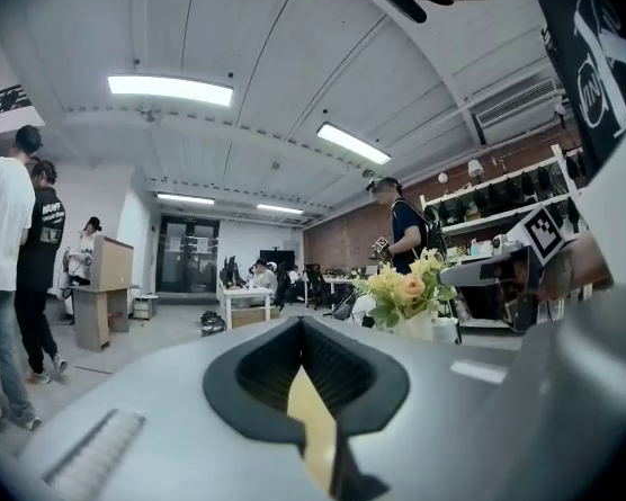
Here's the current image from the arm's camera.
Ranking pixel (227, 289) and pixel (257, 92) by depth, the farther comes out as pixel (227, 289).
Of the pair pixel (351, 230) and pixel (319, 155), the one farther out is pixel (351, 230).
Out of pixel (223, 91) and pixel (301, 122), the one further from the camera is pixel (301, 122).
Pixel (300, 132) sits 2.16 m from the camera.
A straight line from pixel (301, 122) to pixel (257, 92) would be 0.73 m long.
